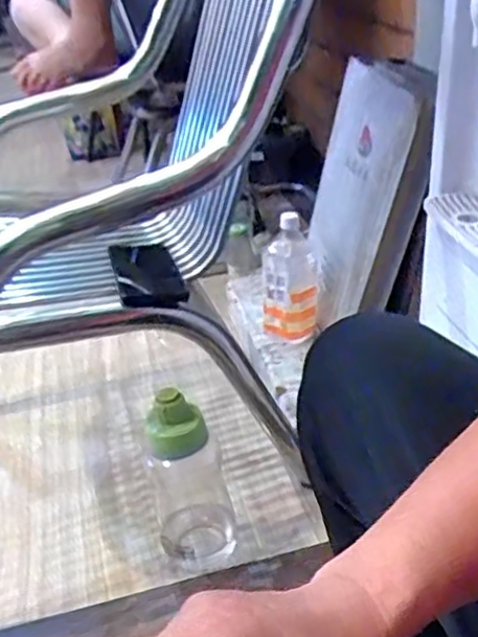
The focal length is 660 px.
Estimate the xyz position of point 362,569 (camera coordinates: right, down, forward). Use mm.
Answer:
(57, 115, 285)

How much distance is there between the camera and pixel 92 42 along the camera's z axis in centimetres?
169.6

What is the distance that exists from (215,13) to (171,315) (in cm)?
52.0

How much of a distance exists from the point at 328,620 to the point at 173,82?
149.3 cm

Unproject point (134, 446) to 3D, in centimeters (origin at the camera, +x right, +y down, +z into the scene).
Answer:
(-18.1, 22.6, 114.7)

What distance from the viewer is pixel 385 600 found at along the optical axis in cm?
27.0

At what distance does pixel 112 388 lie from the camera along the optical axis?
1.284 m

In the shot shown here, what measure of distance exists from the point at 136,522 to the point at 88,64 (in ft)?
3.735

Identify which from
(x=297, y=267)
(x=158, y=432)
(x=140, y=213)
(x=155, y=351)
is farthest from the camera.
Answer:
(x=155, y=351)

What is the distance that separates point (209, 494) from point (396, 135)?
62.4 centimetres

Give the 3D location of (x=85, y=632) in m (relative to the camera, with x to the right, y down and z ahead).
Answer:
(-0.200, 0.406, 0.814)

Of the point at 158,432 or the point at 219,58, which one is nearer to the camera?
the point at 158,432

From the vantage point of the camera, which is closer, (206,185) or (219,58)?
(206,185)

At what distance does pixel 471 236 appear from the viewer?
62.1cm

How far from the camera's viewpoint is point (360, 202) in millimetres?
1167

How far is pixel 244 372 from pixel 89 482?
0.373 metres

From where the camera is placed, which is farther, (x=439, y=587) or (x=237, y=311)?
(x=237, y=311)

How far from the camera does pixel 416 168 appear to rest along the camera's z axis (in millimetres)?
1059

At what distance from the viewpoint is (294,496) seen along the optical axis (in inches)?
39.77

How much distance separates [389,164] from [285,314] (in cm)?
30.9

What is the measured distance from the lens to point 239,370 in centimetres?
86.5

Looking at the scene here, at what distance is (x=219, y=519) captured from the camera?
954 mm

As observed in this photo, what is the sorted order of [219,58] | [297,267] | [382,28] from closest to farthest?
[219,58]
[297,267]
[382,28]
